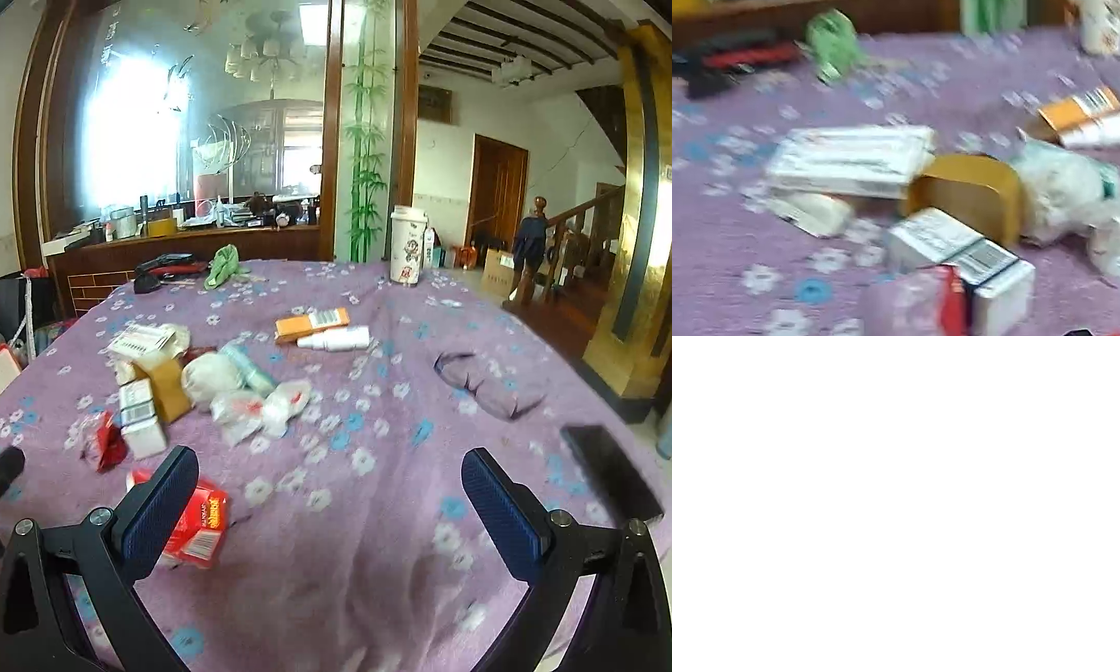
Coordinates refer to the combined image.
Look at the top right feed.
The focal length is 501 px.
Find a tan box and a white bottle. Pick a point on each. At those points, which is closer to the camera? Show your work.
Tan box: at (966, 192), depth ≈ 26.6 cm
White bottle: at (1117, 129), depth ≈ 41.7 cm
Comparison: 26.6 < 41.7
Closer to the camera: tan box
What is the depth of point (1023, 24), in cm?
115.6
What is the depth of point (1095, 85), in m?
0.58
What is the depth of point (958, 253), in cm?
25.1
